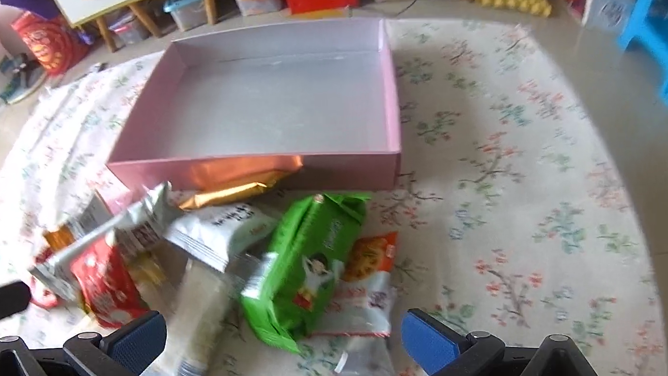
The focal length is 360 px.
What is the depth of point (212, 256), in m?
0.23
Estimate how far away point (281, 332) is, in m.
0.20
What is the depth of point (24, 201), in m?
0.38
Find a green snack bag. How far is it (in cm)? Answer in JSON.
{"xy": [290, 288], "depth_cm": 20.9}
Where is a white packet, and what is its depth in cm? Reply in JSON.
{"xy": [215, 233], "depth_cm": 24.1}
